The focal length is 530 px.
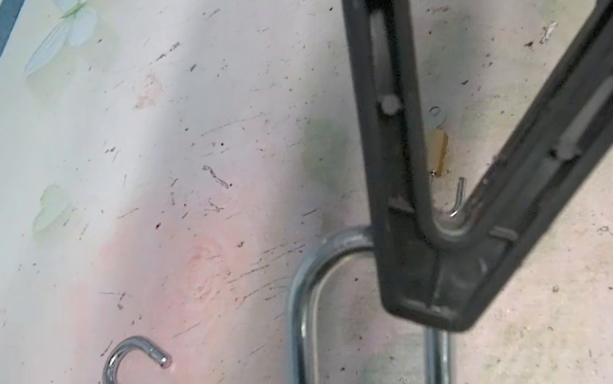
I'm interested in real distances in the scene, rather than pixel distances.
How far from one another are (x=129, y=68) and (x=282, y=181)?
18.9 cm

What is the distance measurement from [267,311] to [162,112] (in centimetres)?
17.0

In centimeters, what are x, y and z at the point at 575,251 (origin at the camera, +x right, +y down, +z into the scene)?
(10.7, 2.3, 19.9)

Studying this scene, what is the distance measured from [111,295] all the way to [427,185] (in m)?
0.289

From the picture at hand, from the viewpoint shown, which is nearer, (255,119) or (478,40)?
(478,40)

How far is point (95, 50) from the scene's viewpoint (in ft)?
1.506

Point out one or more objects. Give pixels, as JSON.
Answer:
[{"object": "shackle", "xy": [308, 313]}]

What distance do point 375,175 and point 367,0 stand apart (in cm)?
2.4

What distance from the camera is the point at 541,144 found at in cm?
7.6

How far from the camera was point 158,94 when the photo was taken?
39.0 centimetres

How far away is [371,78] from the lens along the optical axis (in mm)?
78

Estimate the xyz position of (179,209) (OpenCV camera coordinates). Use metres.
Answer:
(-0.073, 0.011, 0.332)

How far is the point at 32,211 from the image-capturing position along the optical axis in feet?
1.353

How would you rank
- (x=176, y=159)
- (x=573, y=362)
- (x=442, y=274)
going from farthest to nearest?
(x=176, y=159) → (x=573, y=362) → (x=442, y=274)

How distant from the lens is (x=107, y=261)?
34.7 cm

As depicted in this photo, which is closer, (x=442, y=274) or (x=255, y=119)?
(x=442, y=274)

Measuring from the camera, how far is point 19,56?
0.524m

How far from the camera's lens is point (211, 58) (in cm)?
37.4
